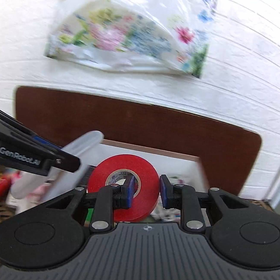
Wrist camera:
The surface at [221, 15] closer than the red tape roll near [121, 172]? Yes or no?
no

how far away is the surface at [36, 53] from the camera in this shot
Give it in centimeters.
40.5

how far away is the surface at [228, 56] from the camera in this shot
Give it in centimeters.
36.9

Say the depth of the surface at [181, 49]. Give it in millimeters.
321

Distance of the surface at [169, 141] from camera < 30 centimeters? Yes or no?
no

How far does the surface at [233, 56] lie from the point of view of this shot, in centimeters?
36.7

